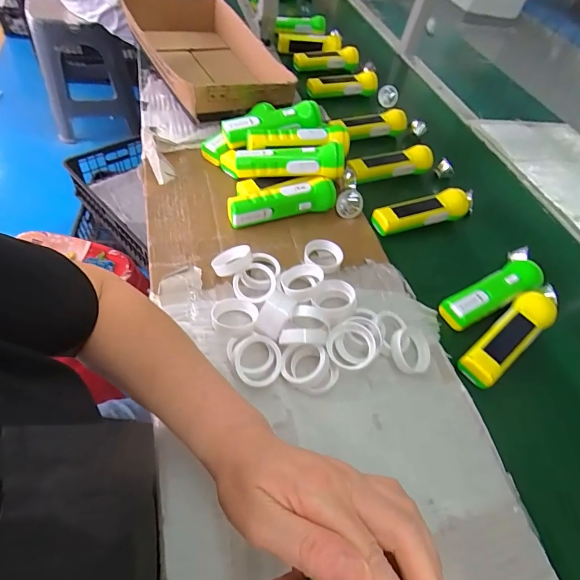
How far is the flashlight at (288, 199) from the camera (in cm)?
54.6
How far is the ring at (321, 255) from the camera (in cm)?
50.7
